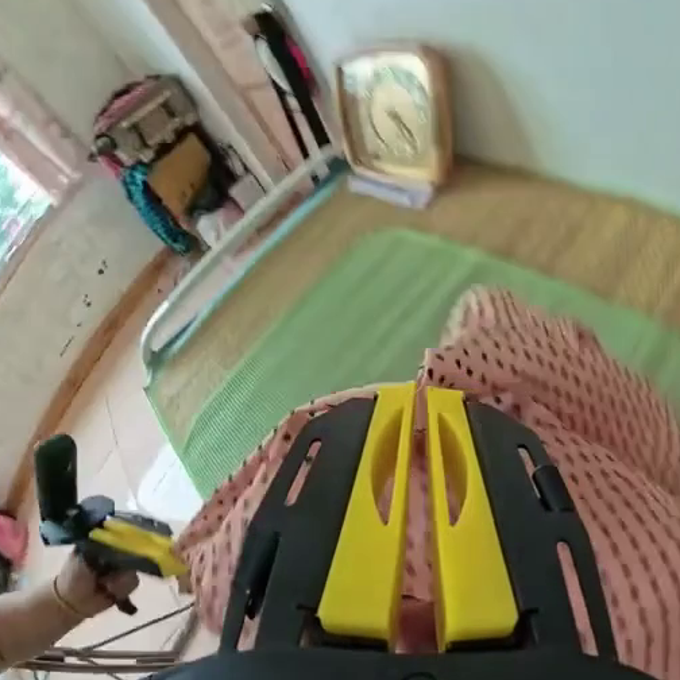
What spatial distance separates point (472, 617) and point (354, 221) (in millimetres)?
920

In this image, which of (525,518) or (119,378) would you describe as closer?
(525,518)

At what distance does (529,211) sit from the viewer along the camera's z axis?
66.5 centimetres

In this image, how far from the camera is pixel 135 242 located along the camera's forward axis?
274.5 cm

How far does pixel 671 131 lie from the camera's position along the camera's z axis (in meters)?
0.41

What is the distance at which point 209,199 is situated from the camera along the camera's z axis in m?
2.20

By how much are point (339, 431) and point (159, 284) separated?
3189mm

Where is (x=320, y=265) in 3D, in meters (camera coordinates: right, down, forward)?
(-0.048, -0.173, 0.880)

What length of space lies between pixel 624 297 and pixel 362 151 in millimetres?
805

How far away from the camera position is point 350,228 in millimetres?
899

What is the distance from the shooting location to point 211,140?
209.7 centimetres

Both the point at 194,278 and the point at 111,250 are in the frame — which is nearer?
the point at 194,278

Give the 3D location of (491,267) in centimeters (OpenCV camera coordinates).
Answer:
(26.0, -13.3, 62.5)

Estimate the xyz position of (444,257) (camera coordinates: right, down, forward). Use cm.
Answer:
(19.2, -16.1, 69.4)

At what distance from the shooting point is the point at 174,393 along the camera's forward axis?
91.9 centimetres

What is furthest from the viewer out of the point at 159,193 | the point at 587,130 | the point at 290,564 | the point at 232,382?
the point at 159,193

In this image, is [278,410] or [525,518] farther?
[278,410]

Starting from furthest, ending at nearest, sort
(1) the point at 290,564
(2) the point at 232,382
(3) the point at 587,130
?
(2) the point at 232,382, (3) the point at 587,130, (1) the point at 290,564

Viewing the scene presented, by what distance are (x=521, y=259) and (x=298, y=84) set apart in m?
0.92

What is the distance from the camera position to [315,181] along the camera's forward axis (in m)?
1.15

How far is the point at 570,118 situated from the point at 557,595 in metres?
0.80

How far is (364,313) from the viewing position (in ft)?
2.34

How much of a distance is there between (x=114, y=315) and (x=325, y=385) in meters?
2.86
